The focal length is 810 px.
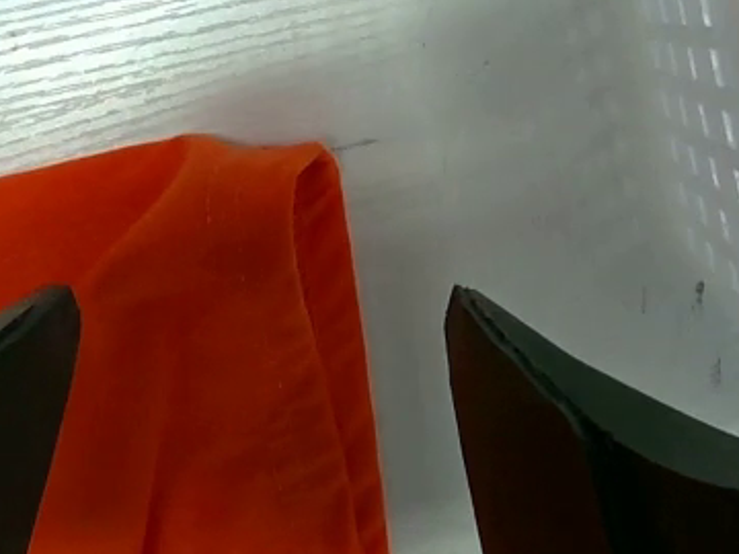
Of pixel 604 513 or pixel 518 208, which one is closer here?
pixel 604 513

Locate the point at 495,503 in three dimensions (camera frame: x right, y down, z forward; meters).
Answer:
(0.018, 0.033, 0.122)

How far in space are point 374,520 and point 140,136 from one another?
11.2cm

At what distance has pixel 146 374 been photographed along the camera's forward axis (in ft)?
0.608

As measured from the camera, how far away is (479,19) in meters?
0.192

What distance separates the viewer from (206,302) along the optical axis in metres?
0.183

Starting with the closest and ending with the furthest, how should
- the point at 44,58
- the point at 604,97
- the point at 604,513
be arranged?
the point at 604,513 < the point at 44,58 < the point at 604,97

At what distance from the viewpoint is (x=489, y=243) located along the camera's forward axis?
0.205 metres

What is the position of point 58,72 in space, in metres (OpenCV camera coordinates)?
(-0.071, -0.047, 0.176)

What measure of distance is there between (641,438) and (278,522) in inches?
5.33

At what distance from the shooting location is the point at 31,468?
124mm

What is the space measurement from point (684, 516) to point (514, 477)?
1.85 inches

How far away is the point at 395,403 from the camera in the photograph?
21.0 centimetres

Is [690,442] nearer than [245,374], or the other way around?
[690,442]

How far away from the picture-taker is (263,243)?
180 mm

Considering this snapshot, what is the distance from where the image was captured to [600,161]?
205mm

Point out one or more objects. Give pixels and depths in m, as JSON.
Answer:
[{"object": "shirt", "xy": [222, 331], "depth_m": 0.186}]

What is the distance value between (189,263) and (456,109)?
7.4 centimetres
